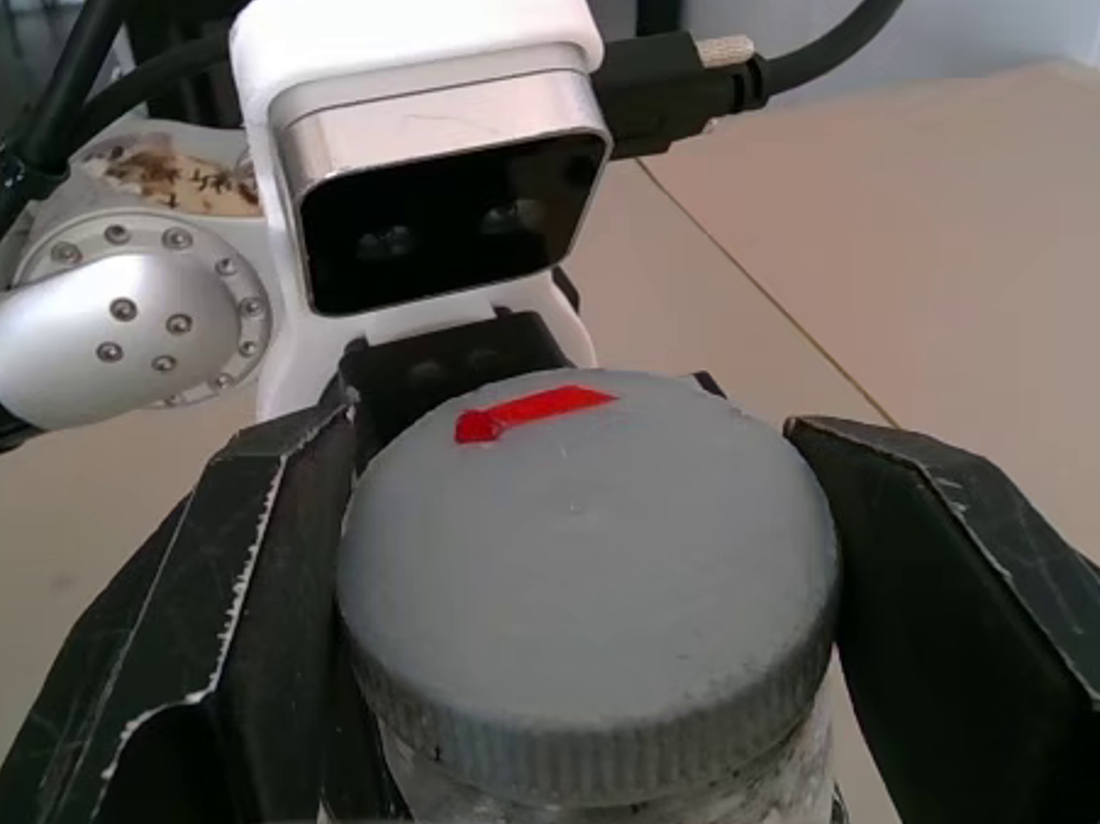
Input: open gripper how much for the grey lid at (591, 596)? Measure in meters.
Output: 0.043 meters
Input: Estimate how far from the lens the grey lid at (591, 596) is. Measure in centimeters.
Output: 8.1 centimeters
